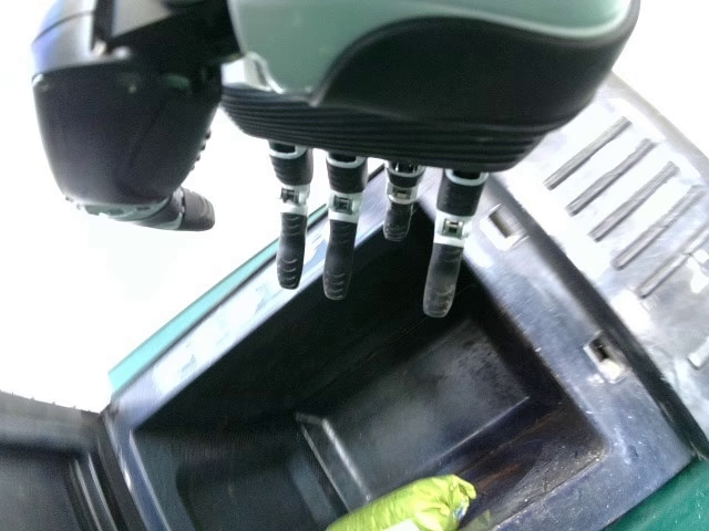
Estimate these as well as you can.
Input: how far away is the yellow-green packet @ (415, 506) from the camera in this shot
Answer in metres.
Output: 0.272 m.
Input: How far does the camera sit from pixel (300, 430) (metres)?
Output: 0.524 m.
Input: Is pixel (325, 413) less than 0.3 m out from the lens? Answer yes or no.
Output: No.
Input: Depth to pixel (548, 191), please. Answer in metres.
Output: 0.198 m.
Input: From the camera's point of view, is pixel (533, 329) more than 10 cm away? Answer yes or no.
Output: Yes.
